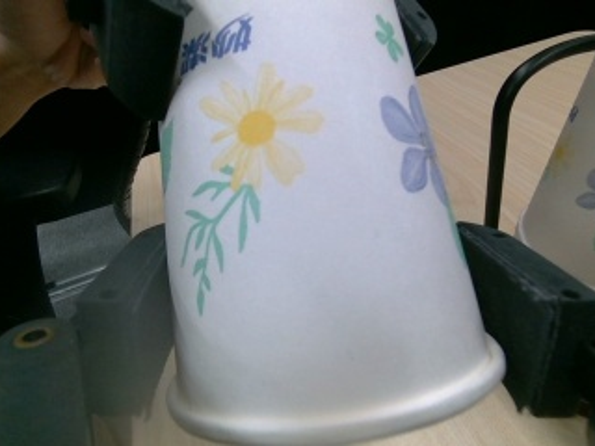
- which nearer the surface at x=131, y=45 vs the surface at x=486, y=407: the surface at x=131, y=45
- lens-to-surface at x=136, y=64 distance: 0.068 m
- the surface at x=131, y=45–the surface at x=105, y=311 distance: 0.043 m
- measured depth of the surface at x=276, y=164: 0.054 m
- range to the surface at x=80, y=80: 0.203 m
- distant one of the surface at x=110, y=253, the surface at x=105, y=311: the surface at x=110, y=253
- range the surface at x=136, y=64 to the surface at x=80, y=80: 0.165 m
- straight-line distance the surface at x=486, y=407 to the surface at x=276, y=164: 0.184 m
